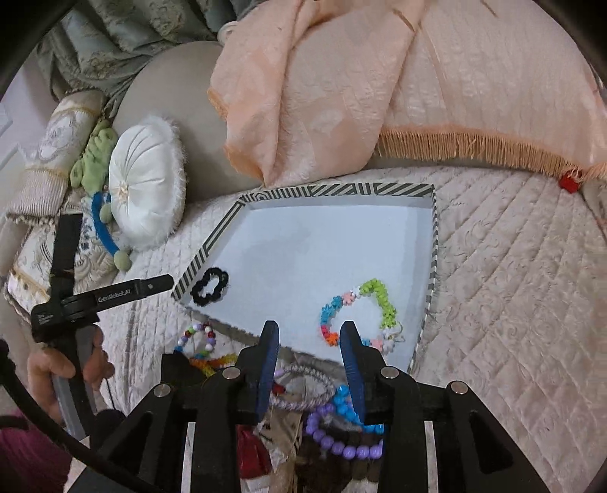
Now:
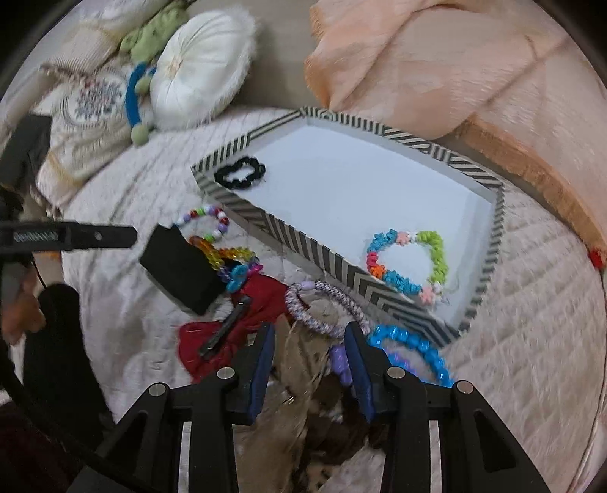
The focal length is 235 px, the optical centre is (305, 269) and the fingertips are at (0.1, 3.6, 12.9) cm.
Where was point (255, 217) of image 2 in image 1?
[229, 327]
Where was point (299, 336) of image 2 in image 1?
[278, 415]
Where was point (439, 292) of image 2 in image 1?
[389, 337]
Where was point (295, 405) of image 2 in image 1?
[287, 462]
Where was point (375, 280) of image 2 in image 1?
[330, 351]
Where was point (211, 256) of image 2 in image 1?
[207, 371]
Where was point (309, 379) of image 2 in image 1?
[291, 442]
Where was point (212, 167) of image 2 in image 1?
[187, 288]
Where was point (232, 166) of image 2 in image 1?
[202, 280]
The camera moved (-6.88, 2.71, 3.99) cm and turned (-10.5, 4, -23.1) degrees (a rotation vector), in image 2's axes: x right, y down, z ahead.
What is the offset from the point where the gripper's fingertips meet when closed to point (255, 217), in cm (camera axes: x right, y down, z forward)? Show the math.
In image 1: (229, 327)
Lens distortion: too large to triangulate
Depth ≈ 21.1 cm
Right of the camera ≈ -4.7 cm
Down from the camera ≈ -4.8 cm
Offset = (right, down, depth) - fingertips = (-4.7, -4.8, 21.1) - (0.1, 3.6, 12.9) = (-4.8, -8.4, 8.2) cm
If I closed now, would that point be between the fingertips? no
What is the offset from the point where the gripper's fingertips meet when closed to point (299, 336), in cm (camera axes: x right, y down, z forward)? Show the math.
In image 1: (278, 415)
Lens distortion: too large to triangulate
Depth ≈ 13.6 cm
Right of the camera = (x - centre x) · depth / focal length = (299 - 305) · 13.6 / 235 = -0.3 cm
Down from the camera = (y - centre y) · depth / focal length = (336 - 269) · 13.6 / 235 = 3.9 cm
Offset = (right, down, depth) - fingertips = (-0.3, 3.9, 13.6) - (0.1, 3.6, 12.9) = (-0.4, 0.3, 0.7) cm
If I closed now, would that point be between the fingertips? maybe
